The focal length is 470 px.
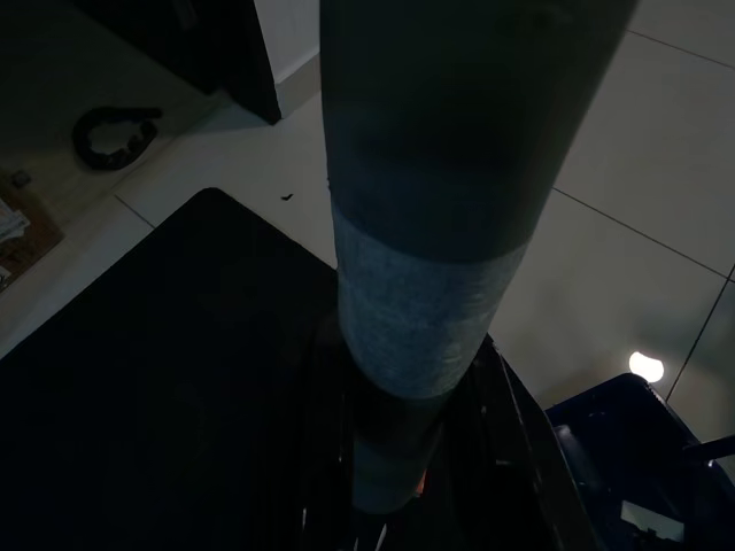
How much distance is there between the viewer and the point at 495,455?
6.3 centimetres

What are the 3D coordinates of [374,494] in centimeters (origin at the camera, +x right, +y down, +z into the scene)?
(0.1, 4.9, 10.1)

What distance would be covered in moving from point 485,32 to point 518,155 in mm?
14

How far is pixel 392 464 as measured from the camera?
0.088m

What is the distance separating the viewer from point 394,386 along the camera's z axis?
67mm

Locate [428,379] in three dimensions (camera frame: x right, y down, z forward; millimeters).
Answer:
(9, 15, 66)

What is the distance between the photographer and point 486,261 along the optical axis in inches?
2.14

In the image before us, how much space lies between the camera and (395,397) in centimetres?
6.9

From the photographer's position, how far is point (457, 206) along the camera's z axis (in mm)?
54

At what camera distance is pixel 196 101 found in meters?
0.855

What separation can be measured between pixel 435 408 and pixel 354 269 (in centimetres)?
3.0

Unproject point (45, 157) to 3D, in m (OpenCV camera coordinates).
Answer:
(-0.554, -0.198, 0.783)

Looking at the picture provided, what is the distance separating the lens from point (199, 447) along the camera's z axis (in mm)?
341

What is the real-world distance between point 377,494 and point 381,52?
0.293 ft

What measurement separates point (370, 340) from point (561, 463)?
1.28 inches

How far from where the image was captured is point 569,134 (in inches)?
2.06
